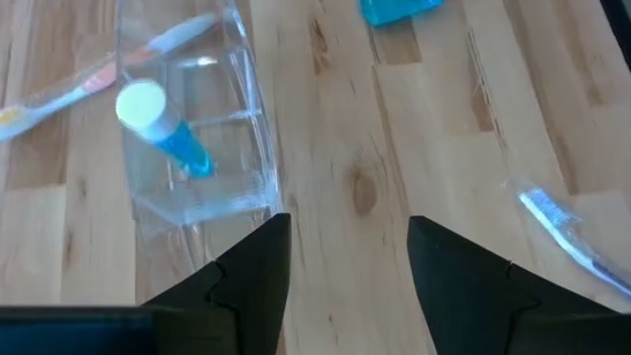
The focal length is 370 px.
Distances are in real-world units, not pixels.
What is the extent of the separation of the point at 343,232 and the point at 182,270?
10.7 cm

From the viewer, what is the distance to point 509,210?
10.61 inches

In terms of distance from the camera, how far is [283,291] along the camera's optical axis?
92 mm

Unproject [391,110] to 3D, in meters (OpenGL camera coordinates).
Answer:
(0.058, 0.052, -0.285)

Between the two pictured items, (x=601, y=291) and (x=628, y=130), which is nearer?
(x=601, y=291)

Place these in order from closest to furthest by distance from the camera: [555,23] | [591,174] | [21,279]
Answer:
1. [21,279]
2. [591,174]
3. [555,23]

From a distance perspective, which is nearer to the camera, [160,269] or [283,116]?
[160,269]

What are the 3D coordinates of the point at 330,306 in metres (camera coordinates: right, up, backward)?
(0.010, -0.082, -0.240)

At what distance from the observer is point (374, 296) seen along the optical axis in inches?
9.61

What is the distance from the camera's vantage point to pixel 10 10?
0.277 meters

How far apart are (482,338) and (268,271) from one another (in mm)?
42

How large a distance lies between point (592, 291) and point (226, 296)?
0.290 m

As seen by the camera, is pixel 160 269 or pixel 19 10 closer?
pixel 160 269

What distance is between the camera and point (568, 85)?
30.6 centimetres

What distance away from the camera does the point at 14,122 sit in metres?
0.244

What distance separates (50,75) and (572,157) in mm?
396

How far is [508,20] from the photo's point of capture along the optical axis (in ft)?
1.051

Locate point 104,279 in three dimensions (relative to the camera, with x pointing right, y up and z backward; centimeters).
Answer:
(-13.1, -6.4, -23.2)

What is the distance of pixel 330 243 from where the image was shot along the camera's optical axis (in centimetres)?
25.2

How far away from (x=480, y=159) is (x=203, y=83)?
0.704 feet

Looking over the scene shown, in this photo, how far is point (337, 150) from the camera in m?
0.271

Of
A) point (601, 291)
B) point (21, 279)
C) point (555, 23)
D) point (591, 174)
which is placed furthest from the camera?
point (555, 23)
